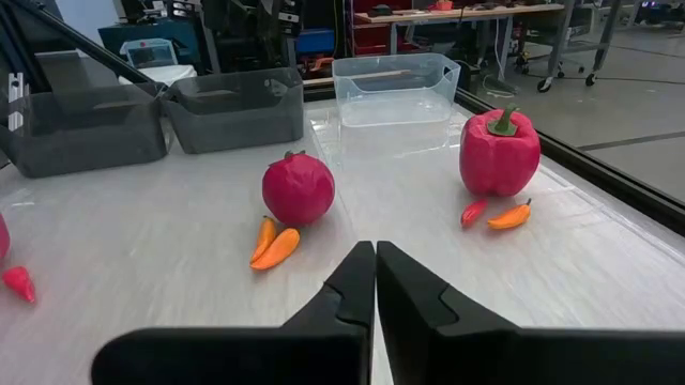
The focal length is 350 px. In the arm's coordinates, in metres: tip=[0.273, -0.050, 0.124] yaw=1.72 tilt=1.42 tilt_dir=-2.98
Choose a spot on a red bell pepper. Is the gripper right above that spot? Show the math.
Red bell pepper: at (500, 140)
Where the gripper would land: below the picture
Error right in the picture ≈ 0.131 m
Error up in the picture ≈ 0.222 m
Picture right, in the arm's axes = (cos(yaw), sin(yaw)) = (cos(1.72), sin(1.72)) = (-0.149, 0.989)
Picture up, in the arm's axes = (-sin(yaw), cos(yaw)) = (-0.989, -0.149)
Move = error right * picture right + error up * picture up = 0.131 * (-0.149, 0.989) + 0.222 * (-0.989, -0.149) = (-0.239, 0.096) m
Goal = tip + move = (0.273, -0.050) + (-0.239, 0.096) = (0.034, 0.046) m
Distance to move = sqrt((-0.239)^2 + 0.096^2) = 0.258 m
Lined up (within 0.02 m)? 0.258 >= 0.02, so no
